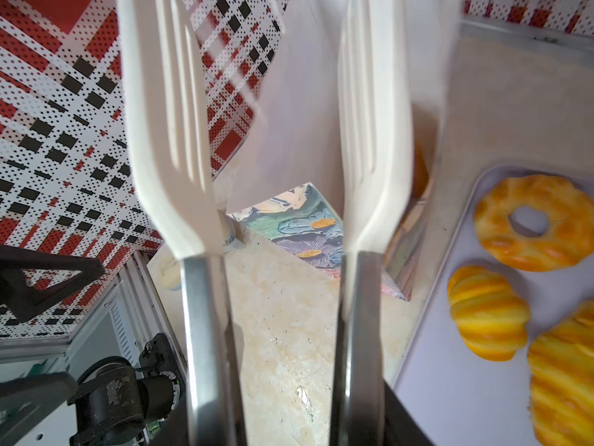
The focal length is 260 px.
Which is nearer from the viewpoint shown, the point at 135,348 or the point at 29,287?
the point at 29,287

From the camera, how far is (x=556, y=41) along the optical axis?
37.9 centimetres

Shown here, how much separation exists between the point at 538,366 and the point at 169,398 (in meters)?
0.480

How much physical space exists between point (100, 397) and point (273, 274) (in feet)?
0.920

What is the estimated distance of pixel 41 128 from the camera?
0.375m

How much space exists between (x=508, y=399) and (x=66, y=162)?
692 millimetres

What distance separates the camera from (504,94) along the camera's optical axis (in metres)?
0.366

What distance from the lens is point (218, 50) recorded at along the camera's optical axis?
18.83 inches

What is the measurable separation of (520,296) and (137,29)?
0.390 metres

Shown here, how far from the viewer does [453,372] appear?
1.003 feet

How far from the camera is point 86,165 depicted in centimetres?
44.4

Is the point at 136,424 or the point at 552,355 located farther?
the point at 136,424

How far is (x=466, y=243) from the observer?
0.333 m

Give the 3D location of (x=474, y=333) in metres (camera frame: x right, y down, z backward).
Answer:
(0.185, 0.108, -0.281)

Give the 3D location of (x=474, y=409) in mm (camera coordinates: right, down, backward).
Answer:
(190, 187, -291)

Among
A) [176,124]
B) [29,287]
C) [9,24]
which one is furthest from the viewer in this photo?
[9,24]

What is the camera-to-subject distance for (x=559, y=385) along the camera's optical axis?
24.4cm
